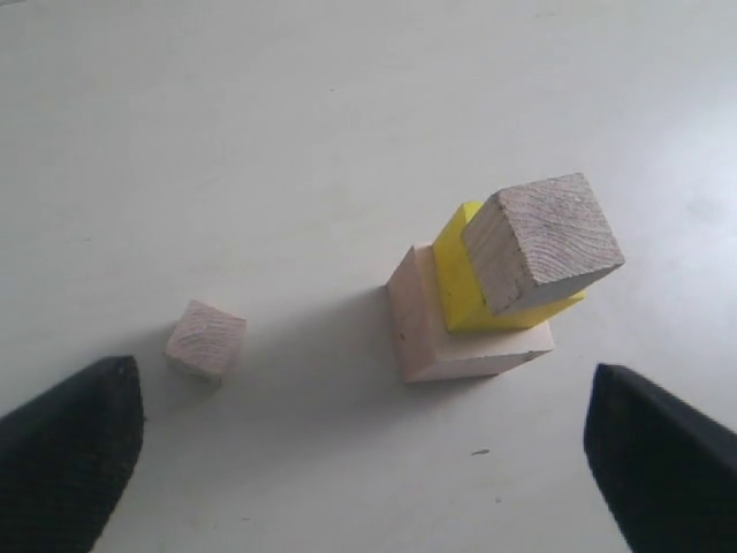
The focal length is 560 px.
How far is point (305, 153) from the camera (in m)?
0.473
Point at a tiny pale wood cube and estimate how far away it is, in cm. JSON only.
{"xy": [203, 346], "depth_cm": 35.5}
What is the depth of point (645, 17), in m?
0.625
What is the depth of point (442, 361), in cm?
34.4
